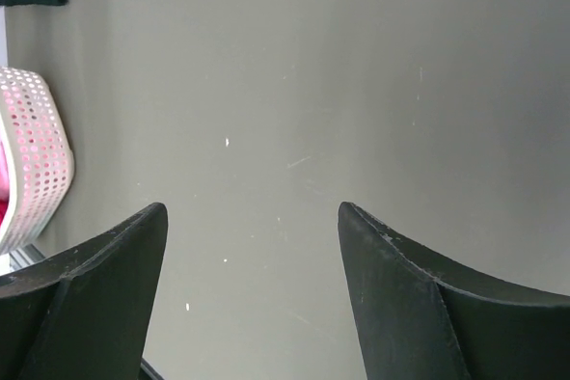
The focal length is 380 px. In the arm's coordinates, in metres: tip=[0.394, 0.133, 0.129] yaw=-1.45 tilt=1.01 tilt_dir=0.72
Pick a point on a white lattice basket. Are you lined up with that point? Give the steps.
White lattice basket: at (35, 147)
Where the gripper would land if lowered straight down: (375, 180)
Gap right in the picture ~ -0.434 m
Gap up in the picture ~ 0.001 m
Picture right, in the arm's axes = (cos(yaw), sin(yaw)) = (cos(-1.45), sin(-1.45)) = (0.121, -0.993)
Picture up, in the arm's axes = (-sin(yaw), cos(yaw)) = (0.993, 0.121)
Move = gap right * picture right + gap up * picture up = -0.434 * (0.121, -0.993) + 0.001 * (0.993, 0.121) = (-0.052, 0.431) m
Target = tip + move = (0.394, 0.133) + (-0.052, 0.431) = (0.342, 0.564) m
Distance to move = sqrt((-0.052)**2 + 0.431**2) = 0.434 m
Lined up (within 0.02 m)? 0.434 >= 0.02, so no
